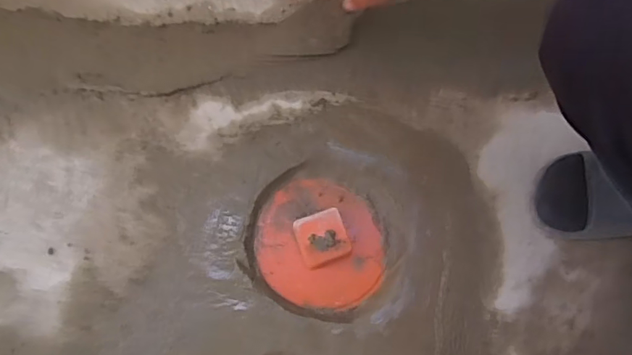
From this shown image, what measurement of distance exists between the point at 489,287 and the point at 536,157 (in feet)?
0.60

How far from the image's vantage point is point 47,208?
1.829 ft

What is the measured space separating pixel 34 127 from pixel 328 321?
43.6 cm

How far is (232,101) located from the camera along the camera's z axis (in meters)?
0.60

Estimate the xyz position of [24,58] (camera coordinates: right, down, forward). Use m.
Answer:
(-0.382, -0.156, 0.606)

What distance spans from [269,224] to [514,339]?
1.040 ft

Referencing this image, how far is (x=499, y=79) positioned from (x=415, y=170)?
18.4 cm

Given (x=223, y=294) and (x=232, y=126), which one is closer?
(x=223, y=294)

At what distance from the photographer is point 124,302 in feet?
1.75

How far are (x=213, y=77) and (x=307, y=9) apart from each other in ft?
0.52

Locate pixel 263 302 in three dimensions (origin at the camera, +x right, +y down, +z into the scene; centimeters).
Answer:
(-6.1, 14.6, 53.6)

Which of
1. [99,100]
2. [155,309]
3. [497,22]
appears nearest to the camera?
[155,309]

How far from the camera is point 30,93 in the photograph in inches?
23.31

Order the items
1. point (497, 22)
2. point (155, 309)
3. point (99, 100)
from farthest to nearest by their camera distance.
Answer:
1. point (497, 22)
2. point (99, 100)
3. point (155, 309)

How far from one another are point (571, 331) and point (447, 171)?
9.34 inches

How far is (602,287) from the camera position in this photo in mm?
560

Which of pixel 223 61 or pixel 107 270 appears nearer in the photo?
pixel 107 270

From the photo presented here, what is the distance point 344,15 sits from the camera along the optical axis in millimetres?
619

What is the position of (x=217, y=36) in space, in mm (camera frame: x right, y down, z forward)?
(-133, -191, 626)

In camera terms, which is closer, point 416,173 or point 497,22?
point 416,173

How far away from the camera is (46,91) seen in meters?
0.59

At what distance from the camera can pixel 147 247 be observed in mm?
551

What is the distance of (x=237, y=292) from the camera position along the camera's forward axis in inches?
21.16
